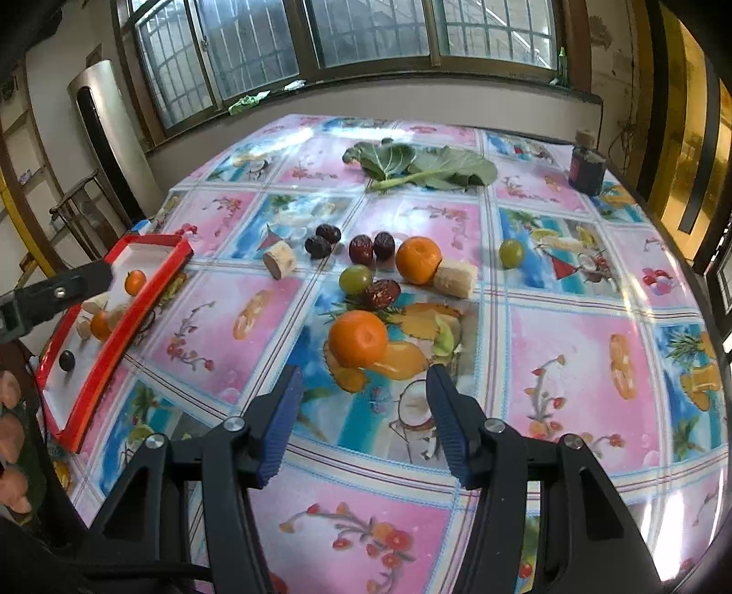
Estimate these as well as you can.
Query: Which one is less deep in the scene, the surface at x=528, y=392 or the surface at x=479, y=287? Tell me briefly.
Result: the surface at x=528, y=392
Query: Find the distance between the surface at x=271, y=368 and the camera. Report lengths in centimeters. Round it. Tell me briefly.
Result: Looks like 19cm.
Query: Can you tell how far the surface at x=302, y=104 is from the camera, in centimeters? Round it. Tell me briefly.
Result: The surface at x=302, y=104 sits about 109cm away.
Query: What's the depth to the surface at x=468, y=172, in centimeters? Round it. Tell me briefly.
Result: Roughly 33cm.
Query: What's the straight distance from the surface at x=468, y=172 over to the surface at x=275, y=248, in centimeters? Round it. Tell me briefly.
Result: roughly 27cm
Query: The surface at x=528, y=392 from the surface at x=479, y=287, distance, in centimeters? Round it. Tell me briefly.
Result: They're about 9cm apart.
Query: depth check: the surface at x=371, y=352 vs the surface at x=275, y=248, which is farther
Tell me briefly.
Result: The farther one is the surface at x=275, y=248.
